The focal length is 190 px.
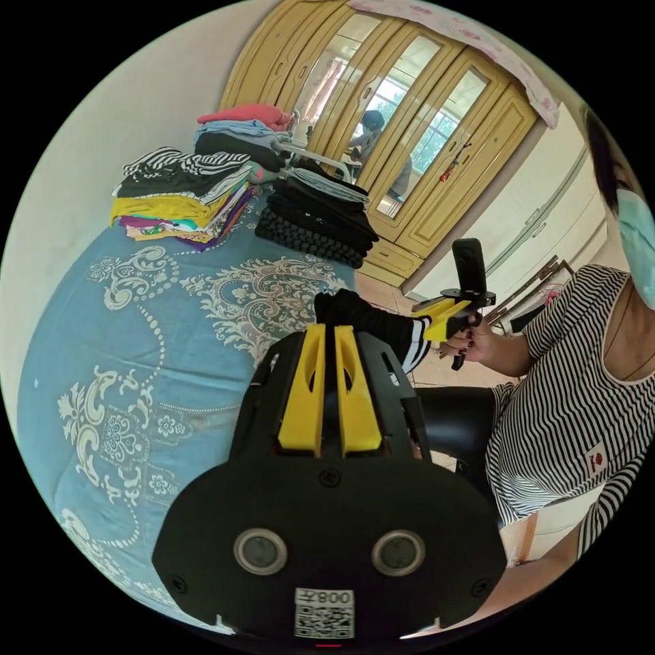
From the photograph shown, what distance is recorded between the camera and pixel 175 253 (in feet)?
1.635

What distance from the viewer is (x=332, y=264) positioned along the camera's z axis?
0.751 m

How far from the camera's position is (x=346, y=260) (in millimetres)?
760

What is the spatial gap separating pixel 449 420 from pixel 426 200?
1662 mm

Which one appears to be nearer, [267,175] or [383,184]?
[267,175]

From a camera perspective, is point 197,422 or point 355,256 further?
point 355,256

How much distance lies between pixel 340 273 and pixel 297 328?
329 millimetres

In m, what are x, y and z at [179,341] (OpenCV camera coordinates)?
(-0.370, 0.018, 0.387)

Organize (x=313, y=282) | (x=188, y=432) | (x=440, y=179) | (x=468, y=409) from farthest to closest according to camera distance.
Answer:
1. (x=440, y=179)
2. (x=313, y=282)
3. (x=468, y=409)
4. (x=188, y=432)

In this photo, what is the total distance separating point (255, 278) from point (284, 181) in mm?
418

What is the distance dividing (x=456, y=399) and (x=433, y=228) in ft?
5.560

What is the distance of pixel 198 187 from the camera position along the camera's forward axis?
38.1cm

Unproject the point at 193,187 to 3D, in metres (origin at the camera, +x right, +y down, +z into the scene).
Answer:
(-0.398, -0.428, 0.371)

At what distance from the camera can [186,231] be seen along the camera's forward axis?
488mm

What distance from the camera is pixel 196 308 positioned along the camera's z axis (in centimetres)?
44.5

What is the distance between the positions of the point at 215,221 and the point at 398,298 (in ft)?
6.368

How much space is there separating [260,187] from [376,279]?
5.076 ft

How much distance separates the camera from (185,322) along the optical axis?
0.416 metres

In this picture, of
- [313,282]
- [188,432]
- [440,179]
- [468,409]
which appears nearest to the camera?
[188,432]

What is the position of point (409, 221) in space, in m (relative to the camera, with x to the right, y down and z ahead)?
(0.702, -1.000, 1.450)

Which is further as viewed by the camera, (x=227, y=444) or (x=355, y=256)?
(x=355, y=256)

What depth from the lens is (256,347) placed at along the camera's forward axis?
463mm

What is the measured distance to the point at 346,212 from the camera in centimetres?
70.9
